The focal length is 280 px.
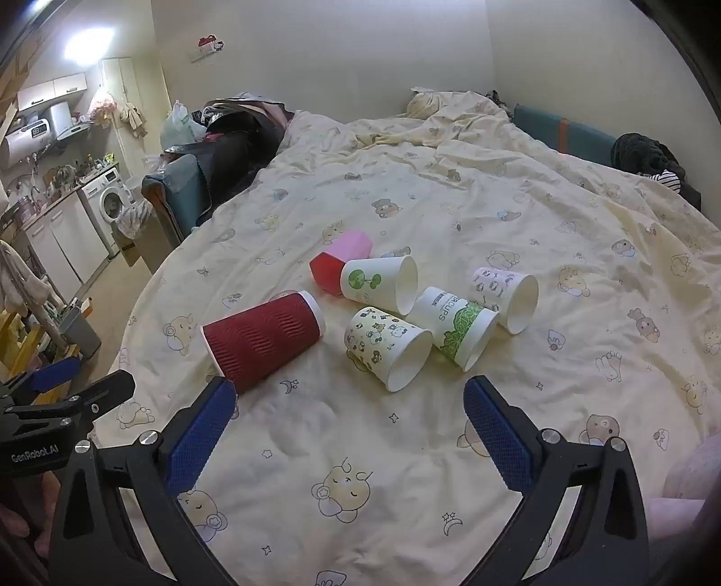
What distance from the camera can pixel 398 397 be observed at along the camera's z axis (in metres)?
0.259

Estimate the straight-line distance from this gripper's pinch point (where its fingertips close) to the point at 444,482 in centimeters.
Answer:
15.2

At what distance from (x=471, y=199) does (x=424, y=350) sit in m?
0.377

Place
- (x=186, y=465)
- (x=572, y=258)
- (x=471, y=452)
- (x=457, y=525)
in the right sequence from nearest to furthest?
(x=186, y=465), (x=457, y=525), (x=471, y=452), (x=572, y=258)

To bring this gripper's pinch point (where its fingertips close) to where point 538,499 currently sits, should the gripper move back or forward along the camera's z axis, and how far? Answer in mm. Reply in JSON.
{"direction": "back", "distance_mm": 89}

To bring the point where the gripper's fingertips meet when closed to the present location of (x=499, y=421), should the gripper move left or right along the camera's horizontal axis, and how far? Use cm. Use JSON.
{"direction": "right", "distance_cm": 4.8}

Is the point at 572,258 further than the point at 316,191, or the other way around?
the point at 316,191

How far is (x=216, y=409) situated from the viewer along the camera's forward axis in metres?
0.085

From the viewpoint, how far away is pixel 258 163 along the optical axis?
1.015 meters

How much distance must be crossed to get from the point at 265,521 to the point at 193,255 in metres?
0.437

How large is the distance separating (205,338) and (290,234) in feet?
1.036

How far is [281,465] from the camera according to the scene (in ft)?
0.702

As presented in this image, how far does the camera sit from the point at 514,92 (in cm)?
100.7

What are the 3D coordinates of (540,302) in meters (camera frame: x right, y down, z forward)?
(0.253, 0.004, 0.305)

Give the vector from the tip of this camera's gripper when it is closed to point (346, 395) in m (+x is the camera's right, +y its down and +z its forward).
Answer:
(-0.004, 0.059, 0.138)

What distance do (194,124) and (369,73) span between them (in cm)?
97.0

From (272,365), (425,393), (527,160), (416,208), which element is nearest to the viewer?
(425,393)

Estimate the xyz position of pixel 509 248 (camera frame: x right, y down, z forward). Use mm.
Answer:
(258, -83, 388)

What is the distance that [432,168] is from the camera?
0.721 m

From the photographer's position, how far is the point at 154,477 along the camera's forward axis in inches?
1.77

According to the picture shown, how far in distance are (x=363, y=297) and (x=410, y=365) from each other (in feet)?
0.337

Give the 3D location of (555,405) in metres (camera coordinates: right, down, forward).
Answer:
(0.210, 0.108, 0.210)

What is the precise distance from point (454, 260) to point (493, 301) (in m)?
0.125

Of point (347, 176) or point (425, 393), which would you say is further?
point (347, 176)

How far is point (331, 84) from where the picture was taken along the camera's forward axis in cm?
121.6

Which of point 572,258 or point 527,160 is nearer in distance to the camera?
point 572,258

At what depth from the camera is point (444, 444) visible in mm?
219
